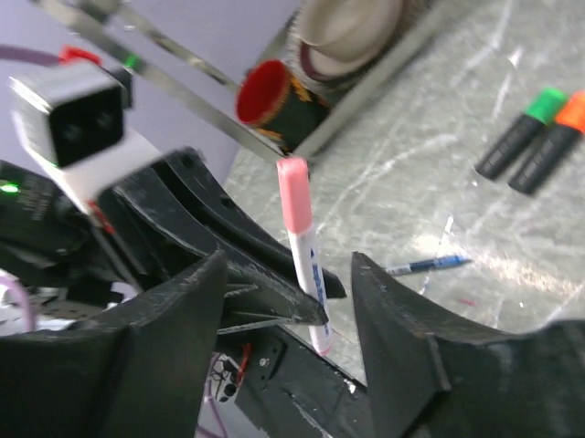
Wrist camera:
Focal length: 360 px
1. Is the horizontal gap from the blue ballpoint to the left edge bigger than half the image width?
Yes
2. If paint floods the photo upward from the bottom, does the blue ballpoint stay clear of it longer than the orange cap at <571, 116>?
No
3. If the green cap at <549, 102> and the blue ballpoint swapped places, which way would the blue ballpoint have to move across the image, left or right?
Right
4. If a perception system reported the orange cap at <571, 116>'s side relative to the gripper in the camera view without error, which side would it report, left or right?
Right
